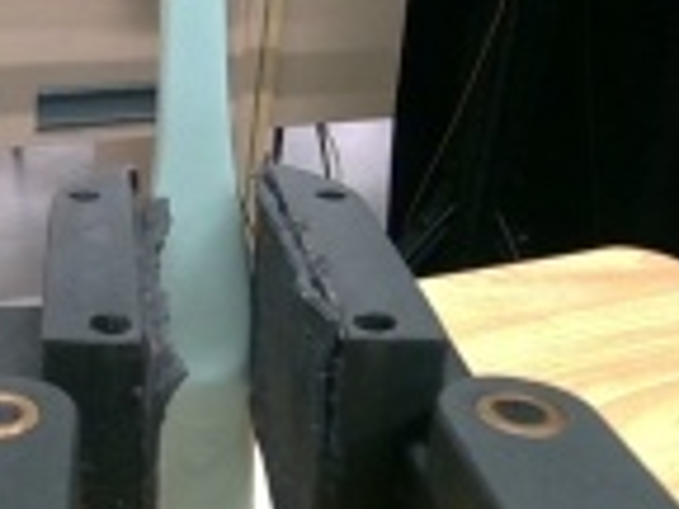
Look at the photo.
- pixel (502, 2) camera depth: 58.2 inches
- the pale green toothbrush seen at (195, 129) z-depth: 4.7 inches
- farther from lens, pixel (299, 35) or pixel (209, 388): pixel (299, 35)
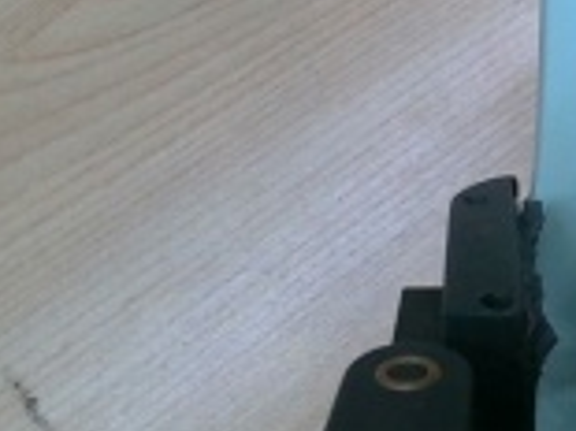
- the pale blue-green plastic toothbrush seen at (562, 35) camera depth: 4.6 inches
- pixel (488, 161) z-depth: 6.6 inches
